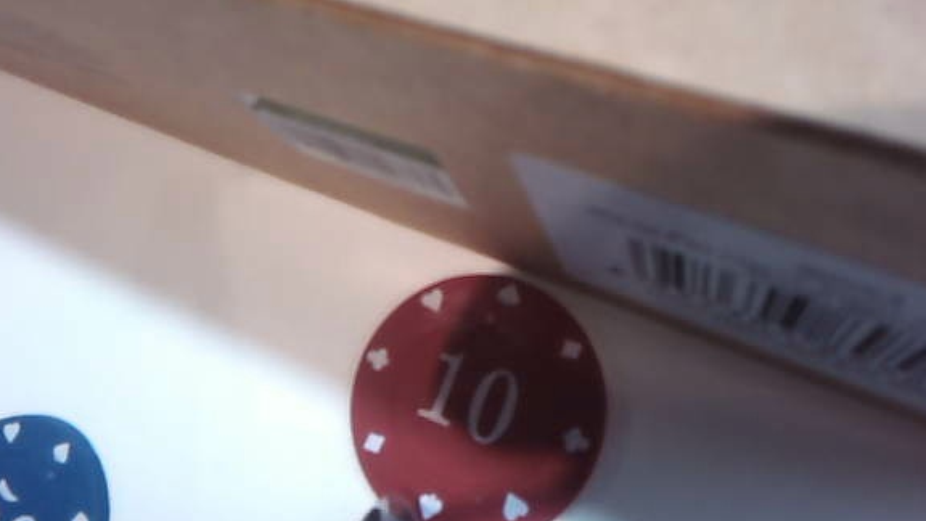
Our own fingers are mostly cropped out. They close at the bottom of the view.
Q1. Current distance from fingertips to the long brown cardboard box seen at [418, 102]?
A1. 58 mm.

